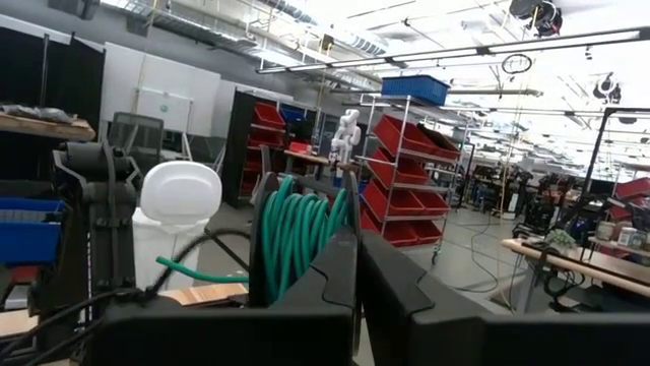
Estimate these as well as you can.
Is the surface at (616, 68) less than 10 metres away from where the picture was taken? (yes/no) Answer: yes
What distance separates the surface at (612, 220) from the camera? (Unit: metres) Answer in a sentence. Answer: The camera is 2.01 metres from the surface at (612, 220).
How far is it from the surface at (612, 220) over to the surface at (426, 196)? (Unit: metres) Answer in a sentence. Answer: I'd say 1.73 metres.
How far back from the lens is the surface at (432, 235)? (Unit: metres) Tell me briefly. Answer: Looks like 3.61 metres.
